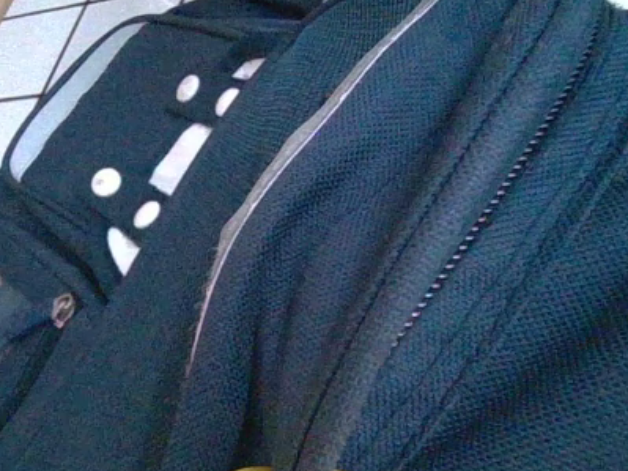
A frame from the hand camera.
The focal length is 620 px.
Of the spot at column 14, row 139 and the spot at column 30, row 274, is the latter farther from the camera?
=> no
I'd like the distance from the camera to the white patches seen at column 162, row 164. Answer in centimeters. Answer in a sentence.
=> From the viewpoint of this photo, the white patches seen at column 162, row 164 are 28.5 centimeters away.
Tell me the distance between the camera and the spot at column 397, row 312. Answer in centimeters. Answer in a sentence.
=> The camera is separated from the spot at column 397, row 312 by 7.7 centimeters.
